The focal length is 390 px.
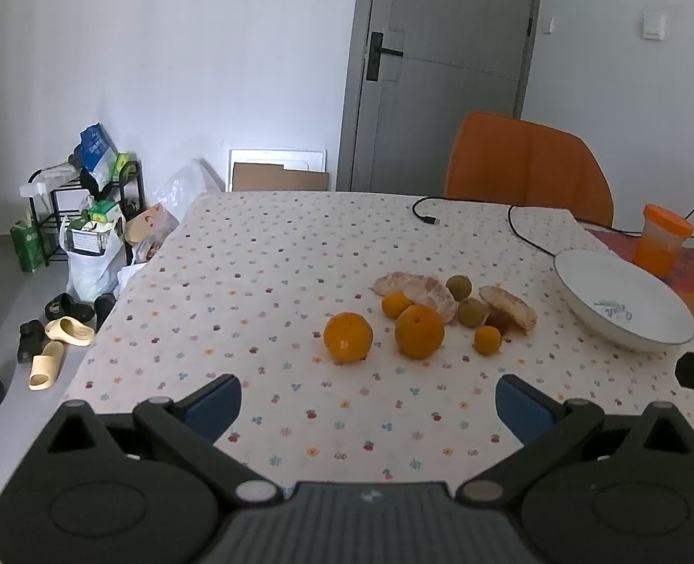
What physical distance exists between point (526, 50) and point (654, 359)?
1.79 metres

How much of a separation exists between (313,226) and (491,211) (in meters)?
0.33

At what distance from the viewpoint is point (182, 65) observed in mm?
1466

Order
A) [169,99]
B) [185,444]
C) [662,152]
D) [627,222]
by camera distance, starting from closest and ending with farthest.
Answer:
[185,444] < [662,152] < [627,222] < [169,99]

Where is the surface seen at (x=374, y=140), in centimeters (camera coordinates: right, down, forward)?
(12.1, -66.3, 173.7)

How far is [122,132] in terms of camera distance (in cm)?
158.3

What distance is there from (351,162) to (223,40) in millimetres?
857

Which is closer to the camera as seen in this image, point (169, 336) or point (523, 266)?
point (169, 336)

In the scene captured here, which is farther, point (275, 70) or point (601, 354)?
point (275, 70)

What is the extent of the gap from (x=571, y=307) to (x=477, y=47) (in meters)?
1.65

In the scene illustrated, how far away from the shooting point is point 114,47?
1351mm

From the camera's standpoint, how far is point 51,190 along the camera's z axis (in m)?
1.47

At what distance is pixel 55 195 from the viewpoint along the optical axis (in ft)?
5.28

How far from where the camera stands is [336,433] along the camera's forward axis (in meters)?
0.25

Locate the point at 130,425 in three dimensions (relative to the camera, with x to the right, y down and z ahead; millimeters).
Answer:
(-55, 36, 82)

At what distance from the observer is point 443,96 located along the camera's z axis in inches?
64.60

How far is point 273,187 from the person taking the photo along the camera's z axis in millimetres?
1743

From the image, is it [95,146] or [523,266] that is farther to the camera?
[95,146]

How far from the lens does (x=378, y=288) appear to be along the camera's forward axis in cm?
39.1

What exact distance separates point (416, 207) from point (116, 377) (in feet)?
1.65

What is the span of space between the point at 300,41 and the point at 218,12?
416 millimetres

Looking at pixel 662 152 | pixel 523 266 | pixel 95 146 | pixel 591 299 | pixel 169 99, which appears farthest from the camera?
pixel 169 99

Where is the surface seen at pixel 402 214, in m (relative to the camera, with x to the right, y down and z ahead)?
(0.085, -0.105, 0.589)
